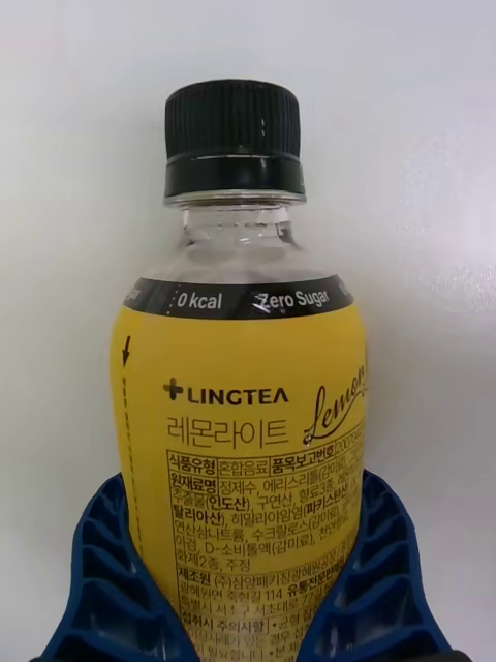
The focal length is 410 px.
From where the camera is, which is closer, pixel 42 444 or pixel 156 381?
pixel 156 381

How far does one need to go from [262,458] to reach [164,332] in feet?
0.115

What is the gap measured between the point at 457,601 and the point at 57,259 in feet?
0.643

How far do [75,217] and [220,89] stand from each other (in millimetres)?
87

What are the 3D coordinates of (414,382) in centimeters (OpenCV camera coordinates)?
(5.5, 1.6, 13.2)

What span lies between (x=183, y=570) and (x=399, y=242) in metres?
0.110

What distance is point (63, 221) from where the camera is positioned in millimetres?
154

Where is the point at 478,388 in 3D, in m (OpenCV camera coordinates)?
(0.074, 0.018, 0.128)

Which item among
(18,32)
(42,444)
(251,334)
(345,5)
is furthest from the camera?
(42,444)

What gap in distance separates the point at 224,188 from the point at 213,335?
0.115 feet

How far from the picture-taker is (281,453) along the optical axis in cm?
9.0

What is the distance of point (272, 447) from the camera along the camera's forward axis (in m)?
0.089

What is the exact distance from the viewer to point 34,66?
0.145 m

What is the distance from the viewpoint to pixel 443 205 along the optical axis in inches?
4.72

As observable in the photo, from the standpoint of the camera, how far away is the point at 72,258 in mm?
157

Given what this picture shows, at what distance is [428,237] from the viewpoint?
12.3 cm

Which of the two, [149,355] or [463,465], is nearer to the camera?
[149,355]

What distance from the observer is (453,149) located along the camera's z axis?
0.116 m

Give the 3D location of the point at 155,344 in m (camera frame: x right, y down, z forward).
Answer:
(-0.020, 0.003, 0.089)

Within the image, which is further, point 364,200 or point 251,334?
point 364,200

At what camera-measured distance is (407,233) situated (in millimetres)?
124

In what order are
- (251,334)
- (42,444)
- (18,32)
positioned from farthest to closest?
(42,444) > (18,32) > (251,334)
